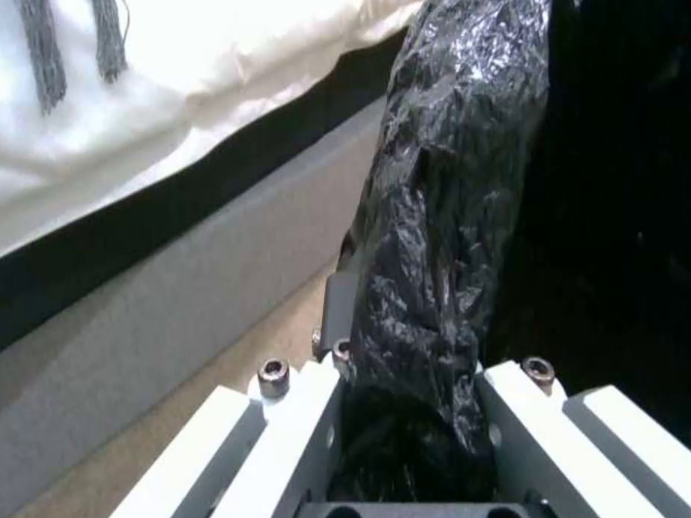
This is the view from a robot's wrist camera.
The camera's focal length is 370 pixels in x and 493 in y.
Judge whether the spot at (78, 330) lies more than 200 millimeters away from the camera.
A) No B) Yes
B
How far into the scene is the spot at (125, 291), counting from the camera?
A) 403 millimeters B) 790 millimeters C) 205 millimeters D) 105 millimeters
A
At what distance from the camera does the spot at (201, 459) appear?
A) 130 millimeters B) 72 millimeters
B
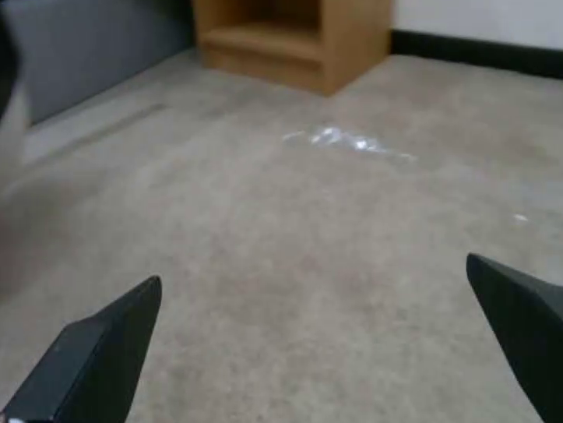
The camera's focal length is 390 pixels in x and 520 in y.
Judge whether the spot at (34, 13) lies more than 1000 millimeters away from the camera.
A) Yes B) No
B
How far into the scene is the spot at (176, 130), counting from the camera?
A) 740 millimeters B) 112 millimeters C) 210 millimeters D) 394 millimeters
A
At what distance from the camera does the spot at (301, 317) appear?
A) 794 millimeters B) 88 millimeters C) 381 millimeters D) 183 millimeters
C
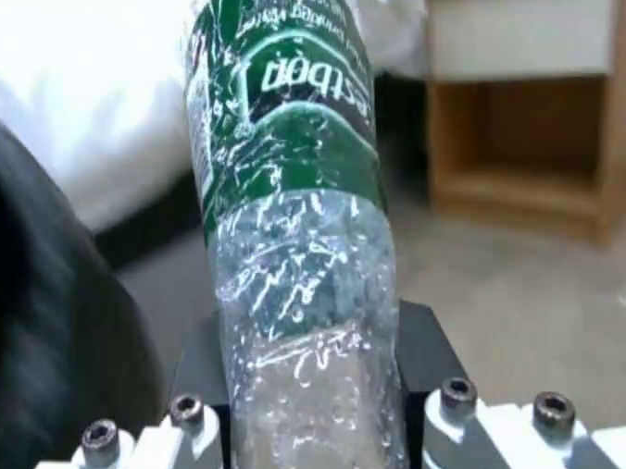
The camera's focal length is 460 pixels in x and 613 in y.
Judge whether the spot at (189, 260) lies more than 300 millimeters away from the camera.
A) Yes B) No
A
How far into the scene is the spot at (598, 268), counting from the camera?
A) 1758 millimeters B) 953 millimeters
B
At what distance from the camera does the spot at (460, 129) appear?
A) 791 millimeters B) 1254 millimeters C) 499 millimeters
B
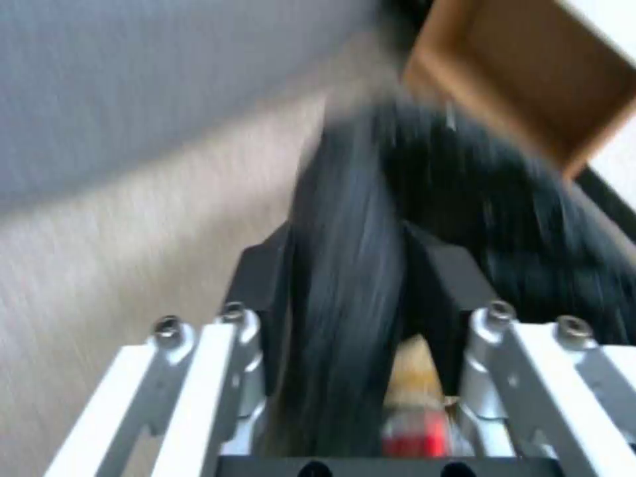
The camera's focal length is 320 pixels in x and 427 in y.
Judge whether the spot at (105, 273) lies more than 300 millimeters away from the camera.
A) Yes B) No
A
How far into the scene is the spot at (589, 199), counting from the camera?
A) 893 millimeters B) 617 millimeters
A
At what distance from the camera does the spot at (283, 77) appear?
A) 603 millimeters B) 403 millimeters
A
